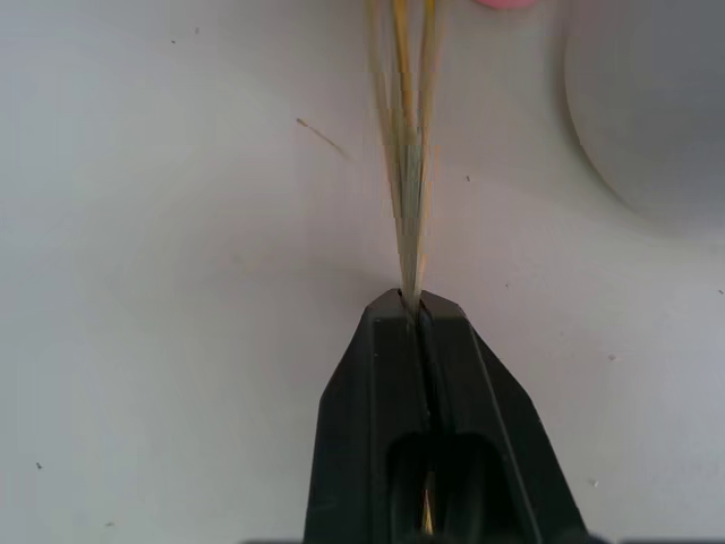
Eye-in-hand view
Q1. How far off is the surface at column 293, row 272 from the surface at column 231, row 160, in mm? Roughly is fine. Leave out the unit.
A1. 33

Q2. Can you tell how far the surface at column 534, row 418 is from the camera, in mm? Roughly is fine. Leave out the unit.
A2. 64

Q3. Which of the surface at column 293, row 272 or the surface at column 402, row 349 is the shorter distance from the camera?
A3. surface at column 402, row 349

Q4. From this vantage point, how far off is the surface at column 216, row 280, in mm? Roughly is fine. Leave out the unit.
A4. 111

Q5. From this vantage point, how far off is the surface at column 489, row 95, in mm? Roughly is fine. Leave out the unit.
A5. 113

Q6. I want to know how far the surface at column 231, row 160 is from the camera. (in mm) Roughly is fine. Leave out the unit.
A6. 113

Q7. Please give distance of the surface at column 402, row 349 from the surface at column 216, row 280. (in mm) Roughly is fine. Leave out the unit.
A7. 59

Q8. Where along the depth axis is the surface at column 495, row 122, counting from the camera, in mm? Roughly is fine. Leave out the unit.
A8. 113

